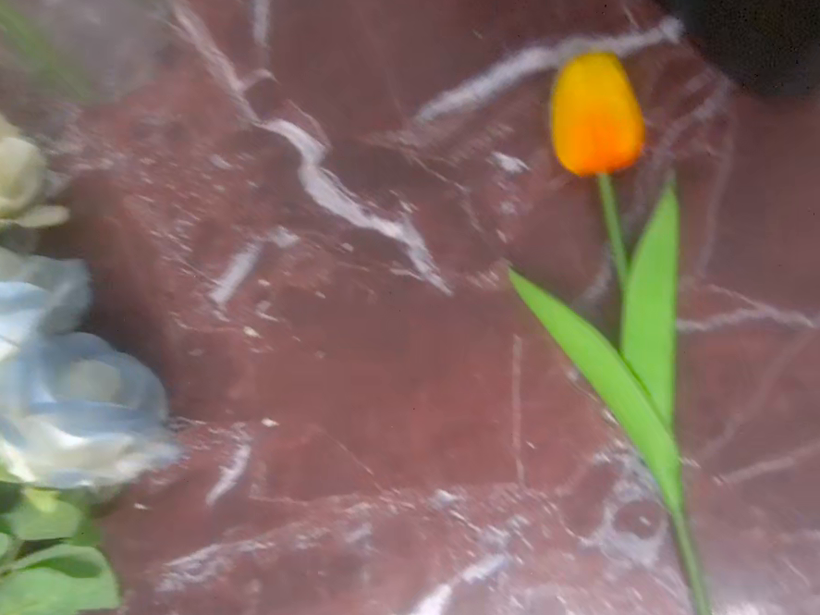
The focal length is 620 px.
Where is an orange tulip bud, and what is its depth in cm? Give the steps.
Position in the image: (597, 118)
Edge pixels: (551, 120), (639, 107)
Size in pixels = sqrt((639 - 551)^2 + (120 - 107)^2) = 89 px
True size: about 3.4 cm
Distance = focal length * true size / size in pixels = 620 * 3.4 / 89 = 23.7 cm
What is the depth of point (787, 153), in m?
0.259
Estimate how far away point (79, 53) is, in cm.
27.1
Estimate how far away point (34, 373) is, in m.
0.244
